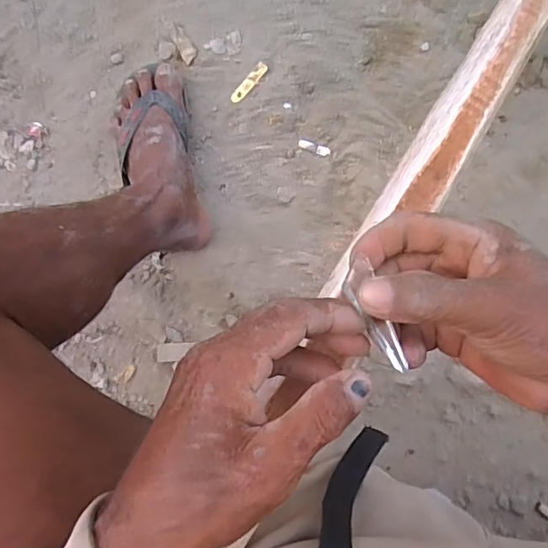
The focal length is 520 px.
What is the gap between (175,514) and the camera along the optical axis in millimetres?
215

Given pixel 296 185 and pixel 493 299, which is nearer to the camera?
pixel 493 299

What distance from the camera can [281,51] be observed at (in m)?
0.677

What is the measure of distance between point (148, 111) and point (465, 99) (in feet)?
1.306

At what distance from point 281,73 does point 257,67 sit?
33 millimetres

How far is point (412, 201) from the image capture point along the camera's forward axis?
1.223ft

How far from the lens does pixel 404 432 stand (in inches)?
24.34

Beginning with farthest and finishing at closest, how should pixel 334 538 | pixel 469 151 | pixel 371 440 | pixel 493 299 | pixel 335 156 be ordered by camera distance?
pixel 335 156
pixel 371 440
pixel 469 151
pixel 334 538
pixel 493 299

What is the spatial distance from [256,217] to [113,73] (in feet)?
0.952

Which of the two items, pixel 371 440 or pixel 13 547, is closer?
pixel 13 547

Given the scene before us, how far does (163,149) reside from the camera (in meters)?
0.605

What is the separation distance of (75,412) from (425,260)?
0.222m

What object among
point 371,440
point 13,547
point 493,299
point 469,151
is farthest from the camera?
point 371,440

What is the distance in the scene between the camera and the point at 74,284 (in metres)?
0.391

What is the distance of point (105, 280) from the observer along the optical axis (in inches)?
17.47

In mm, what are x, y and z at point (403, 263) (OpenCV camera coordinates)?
(73, -6, 296)

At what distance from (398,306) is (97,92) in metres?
0.619

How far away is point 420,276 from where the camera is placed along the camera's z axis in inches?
9.92

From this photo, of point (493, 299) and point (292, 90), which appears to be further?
point (292, 90)

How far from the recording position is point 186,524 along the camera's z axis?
21.4 centimetres

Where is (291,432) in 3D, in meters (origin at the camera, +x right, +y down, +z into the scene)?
(0.008, 0.070, 0.229)

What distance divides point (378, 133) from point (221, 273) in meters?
0.272

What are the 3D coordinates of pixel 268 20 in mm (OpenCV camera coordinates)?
(-8, -329, 677)
